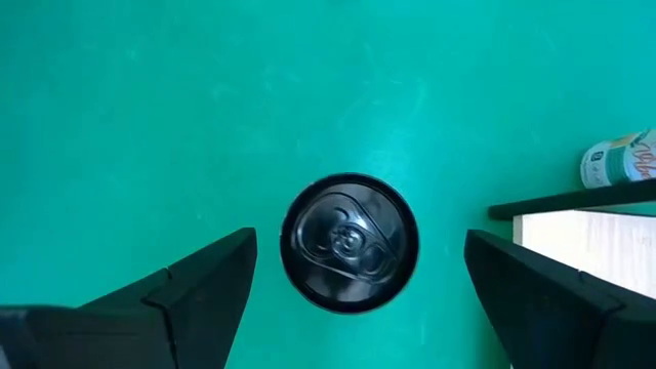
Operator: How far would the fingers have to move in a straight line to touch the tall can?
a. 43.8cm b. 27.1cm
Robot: b
